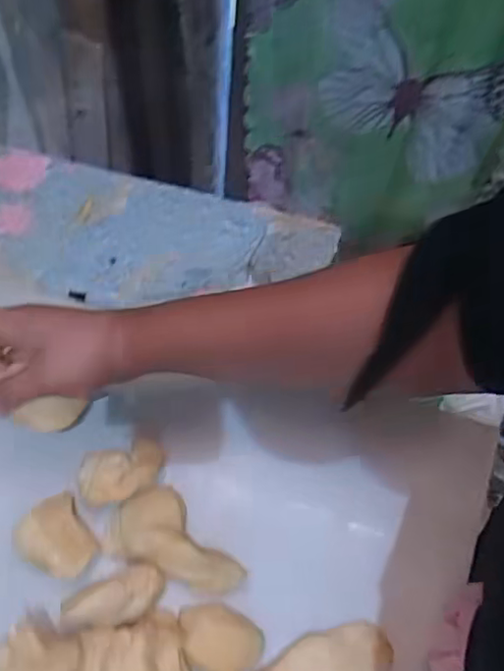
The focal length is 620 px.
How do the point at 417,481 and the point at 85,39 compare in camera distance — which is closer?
the point at 417,481

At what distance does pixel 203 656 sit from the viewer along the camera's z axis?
14.18 inches

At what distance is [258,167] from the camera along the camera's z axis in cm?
109.4

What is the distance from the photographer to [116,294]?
55.8 centimetres

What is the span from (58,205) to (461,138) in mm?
553

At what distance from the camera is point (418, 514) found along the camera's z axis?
0.450 m

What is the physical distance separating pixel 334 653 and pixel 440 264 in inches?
9.81

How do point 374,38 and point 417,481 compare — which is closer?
point 417,481

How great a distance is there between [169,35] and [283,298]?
609 mm

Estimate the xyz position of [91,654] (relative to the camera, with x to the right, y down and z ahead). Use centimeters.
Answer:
(-9.9, 20.0, 34.7)

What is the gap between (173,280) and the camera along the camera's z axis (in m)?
0.572

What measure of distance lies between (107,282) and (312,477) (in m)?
0.255

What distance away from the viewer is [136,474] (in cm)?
42.5

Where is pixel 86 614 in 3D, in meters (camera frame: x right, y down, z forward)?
(-0.107, 0.183, 0.368)

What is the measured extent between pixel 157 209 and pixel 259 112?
45.3 cm

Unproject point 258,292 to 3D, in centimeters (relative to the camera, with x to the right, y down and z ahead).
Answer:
(0.1, -2.3, 42.5)

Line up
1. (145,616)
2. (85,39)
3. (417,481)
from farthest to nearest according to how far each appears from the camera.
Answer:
(85,39), (417,481), (145,616)

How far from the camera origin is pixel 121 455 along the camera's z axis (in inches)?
17.33

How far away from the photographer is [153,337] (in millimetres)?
402

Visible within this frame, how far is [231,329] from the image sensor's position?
0.408m

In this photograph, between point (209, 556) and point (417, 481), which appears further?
point (417, 481)

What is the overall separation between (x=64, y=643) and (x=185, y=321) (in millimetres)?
218

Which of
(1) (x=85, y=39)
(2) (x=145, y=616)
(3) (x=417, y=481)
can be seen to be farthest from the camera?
(1) (x=85, y=39)
